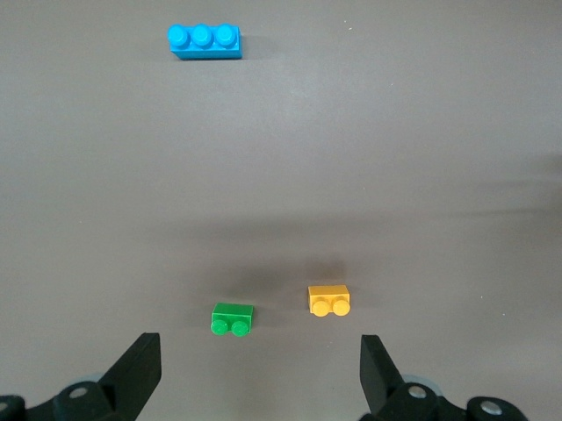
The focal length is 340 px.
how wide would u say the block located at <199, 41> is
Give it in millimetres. Approx. 48 millimetres
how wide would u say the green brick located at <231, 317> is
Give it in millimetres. Approx. 45 millimetres
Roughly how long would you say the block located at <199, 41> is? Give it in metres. Approx. 0.094 metres
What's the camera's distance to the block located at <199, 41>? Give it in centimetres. Approx. 44.9 centimetres
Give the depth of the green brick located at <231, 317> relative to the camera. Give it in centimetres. Approx. 53.3 centimetres
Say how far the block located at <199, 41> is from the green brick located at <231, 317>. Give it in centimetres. Approx. 40.2 centimetres
